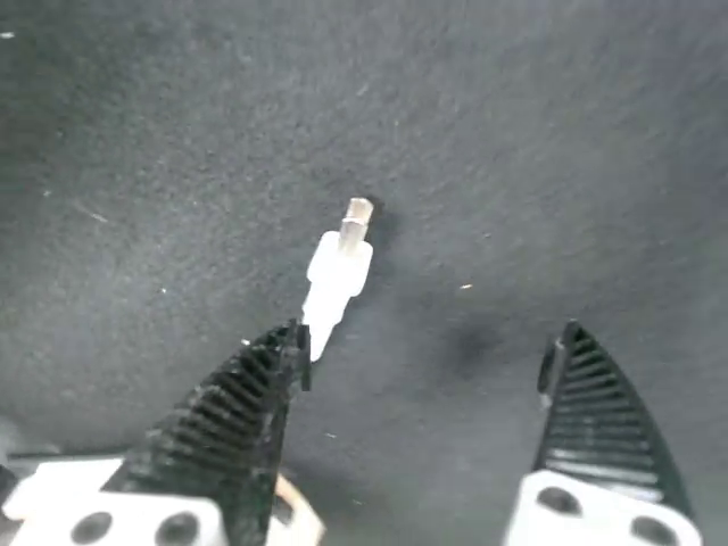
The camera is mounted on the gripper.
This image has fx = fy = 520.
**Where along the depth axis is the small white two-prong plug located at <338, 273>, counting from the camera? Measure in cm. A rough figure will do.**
It's 15cm away.

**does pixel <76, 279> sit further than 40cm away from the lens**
No

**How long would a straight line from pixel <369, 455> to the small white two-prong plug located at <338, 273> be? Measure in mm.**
~86mm

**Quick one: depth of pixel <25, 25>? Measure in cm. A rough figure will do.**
13cm or so.

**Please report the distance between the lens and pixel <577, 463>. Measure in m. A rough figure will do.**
It's roughly 0.09m from the lens.

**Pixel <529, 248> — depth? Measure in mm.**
About 149mm.

